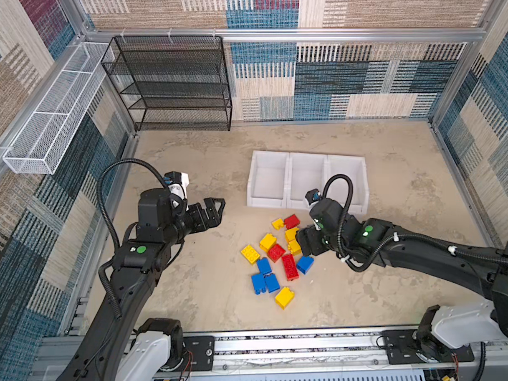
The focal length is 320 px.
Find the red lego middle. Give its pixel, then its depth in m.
(275, 252), 0.891 m
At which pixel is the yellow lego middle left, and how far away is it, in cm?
(268, 241), 90.2 cm
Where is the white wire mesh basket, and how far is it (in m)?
(41, 147), 0.712 m
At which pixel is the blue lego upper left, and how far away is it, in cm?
(264, 265), 88.1 cm
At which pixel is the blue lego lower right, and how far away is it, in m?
(271, 281), 0.850 m
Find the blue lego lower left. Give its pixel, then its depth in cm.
(259, 285), 82.4 cm
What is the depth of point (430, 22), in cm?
96.0
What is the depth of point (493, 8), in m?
0.898
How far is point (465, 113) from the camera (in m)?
1.085
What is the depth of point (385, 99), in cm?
119.5
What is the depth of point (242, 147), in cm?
115.7
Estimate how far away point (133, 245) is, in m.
0.568
